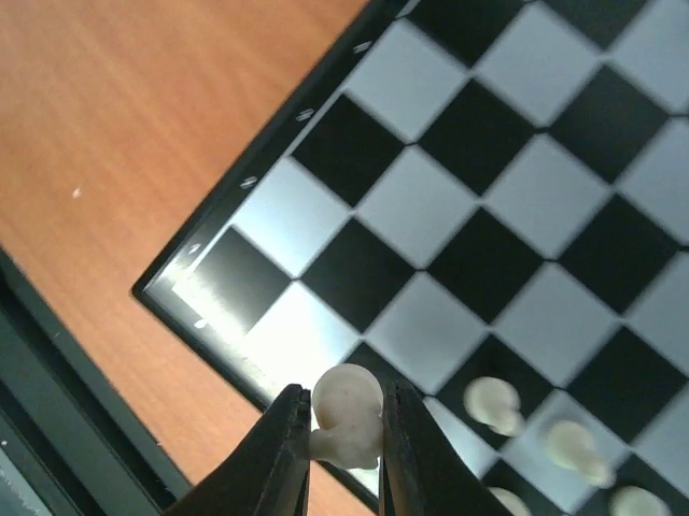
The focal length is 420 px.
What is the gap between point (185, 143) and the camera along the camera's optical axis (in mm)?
171

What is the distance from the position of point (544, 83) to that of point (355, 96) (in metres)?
0.065

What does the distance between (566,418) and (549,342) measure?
2.7 centimetres

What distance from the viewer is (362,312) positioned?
15.0cm

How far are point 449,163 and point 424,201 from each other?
0.051 feet

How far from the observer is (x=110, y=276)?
174mm

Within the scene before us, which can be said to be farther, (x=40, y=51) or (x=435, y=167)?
(x=40, y=51)

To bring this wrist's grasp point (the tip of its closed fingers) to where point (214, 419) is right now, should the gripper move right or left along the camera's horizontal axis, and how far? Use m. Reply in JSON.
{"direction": "left", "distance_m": 0.054}

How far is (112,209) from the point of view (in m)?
0.173

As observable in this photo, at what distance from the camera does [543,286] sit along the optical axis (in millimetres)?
144

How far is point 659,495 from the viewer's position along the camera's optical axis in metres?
0.142

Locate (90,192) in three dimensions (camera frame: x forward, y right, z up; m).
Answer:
(0.174, -0.106, 0.026)

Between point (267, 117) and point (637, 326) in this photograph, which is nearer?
point (637, 326)

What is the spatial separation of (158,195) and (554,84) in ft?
0.509

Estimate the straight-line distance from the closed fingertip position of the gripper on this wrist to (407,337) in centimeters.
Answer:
5.7

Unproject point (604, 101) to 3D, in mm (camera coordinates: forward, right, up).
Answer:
(143, 89, 53)

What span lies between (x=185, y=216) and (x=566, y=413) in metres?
0.160

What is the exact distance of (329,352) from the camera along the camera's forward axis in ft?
0.494

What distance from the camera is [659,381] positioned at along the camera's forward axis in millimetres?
142

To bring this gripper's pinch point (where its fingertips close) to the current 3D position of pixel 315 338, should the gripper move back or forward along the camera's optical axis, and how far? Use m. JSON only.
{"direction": "forward", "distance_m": 0.055}

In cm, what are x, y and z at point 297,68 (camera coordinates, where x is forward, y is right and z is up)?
(16.7, -1.8, 7.5)

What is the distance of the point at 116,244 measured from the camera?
0.569 feet

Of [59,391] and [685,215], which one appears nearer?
[685,215]

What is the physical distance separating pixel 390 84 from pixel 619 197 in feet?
0.288

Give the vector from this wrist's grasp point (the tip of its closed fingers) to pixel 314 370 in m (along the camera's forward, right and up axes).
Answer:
(0.056, -0.012, -0.008)
